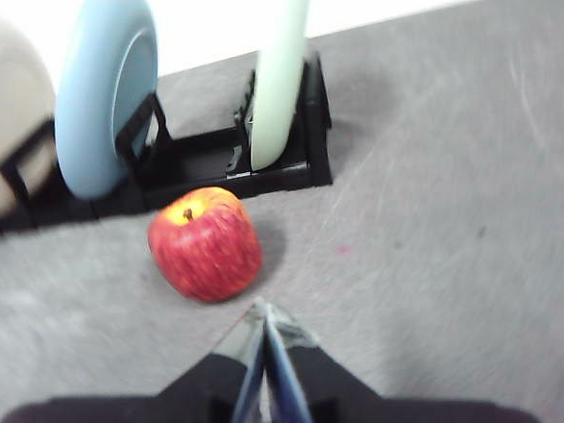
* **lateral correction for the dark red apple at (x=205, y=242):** left
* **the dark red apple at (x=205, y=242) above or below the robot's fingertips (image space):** above
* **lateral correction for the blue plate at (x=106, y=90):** left
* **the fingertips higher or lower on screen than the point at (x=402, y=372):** higher
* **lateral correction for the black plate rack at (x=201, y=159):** left
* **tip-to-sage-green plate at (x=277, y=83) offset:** right: 1cm, up: 6cm, forward: 21cm
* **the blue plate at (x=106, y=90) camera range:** 33cm
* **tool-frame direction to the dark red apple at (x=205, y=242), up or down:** down
